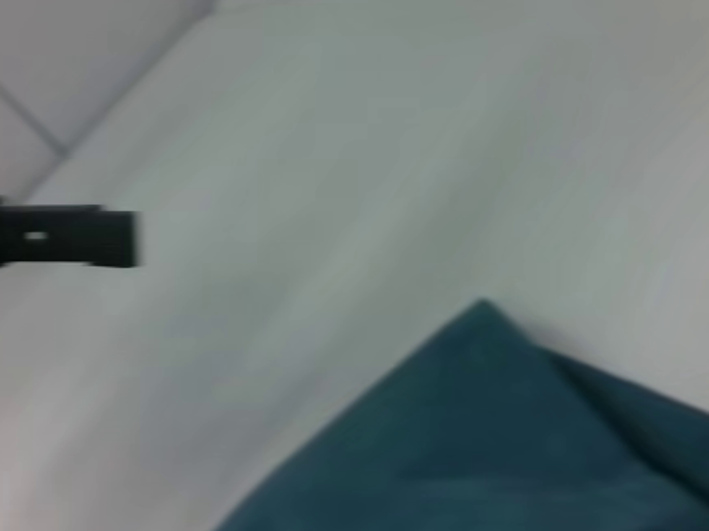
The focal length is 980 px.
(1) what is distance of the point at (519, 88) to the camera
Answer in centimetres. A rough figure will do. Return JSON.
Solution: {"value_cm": 47}
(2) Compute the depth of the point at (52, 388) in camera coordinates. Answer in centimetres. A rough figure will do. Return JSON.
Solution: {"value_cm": 56}
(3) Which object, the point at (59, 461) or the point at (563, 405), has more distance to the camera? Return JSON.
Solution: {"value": "point at (59, 461)"}
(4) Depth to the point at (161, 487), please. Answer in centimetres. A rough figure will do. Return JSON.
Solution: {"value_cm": 42}
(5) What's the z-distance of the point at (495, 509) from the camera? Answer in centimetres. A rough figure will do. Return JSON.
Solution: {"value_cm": 30}
